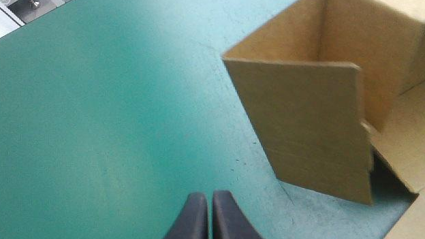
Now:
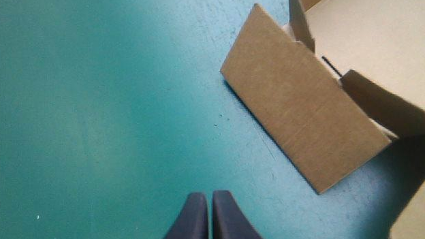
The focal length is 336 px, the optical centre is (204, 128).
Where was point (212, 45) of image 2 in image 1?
[227, 92]
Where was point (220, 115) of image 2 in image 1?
[237, 160]
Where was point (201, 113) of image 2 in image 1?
[218, 158]
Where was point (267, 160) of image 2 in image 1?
[286, 205]
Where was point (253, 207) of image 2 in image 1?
out of view
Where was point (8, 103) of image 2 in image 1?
[34, 153]
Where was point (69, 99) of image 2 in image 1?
[91, 147]
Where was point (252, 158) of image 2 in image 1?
[271, 203]
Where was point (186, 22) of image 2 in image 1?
[201, 71]
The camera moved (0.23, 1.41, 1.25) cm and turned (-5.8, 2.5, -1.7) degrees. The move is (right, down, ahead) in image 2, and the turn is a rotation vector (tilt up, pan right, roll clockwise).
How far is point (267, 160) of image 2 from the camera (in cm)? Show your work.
Match in image 1: (286, 205)
Lens distortion: small
Corrected for the turn = (286, 205) rotated by (5.8, -2.5, 1.7) degrees = (268, 171)
Disparity in y = 171 − 160 = 11 px
Pixels from centre = 171 − 128 = 43 px
Depth = (focal length × move down − pixels from centre × move ahead) / disparity = (336 × 1.41 − 43 × 1.25) / 11 = (473.76 − 53.75) / 11 = 420.01 / 11 = 38.2 cm
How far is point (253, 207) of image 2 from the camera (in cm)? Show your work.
Match in image 1: out of view, so can't triangulate
Depth ≈ 36.1 cm
